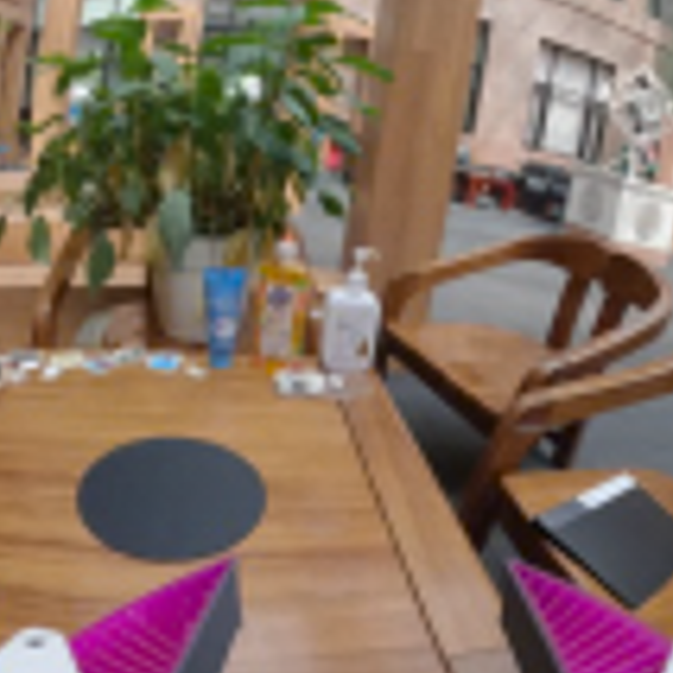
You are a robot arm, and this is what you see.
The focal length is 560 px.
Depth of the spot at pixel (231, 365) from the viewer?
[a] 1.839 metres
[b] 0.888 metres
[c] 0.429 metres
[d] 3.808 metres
b
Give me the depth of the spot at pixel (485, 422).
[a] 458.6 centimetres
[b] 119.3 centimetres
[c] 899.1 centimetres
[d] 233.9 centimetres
b
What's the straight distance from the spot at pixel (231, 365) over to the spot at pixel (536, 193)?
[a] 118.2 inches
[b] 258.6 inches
b
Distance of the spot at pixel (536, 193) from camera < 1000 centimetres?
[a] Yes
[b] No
a
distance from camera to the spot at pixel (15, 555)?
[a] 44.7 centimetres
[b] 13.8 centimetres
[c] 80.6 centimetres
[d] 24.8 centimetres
a
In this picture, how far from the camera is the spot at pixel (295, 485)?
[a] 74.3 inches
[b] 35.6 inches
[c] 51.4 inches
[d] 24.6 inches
d
